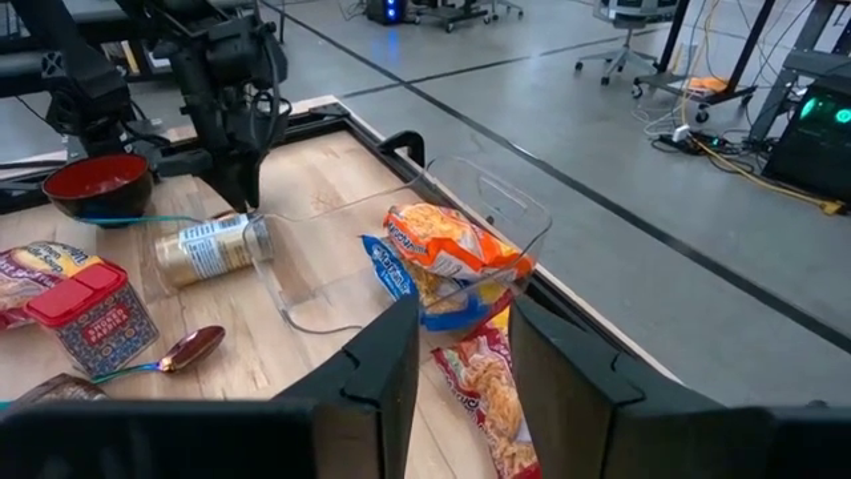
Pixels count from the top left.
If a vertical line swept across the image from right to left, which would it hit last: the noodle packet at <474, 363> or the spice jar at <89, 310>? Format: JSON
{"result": "the spice jar"}
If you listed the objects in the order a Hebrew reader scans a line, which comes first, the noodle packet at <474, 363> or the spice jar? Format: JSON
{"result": "the noodle packet"}
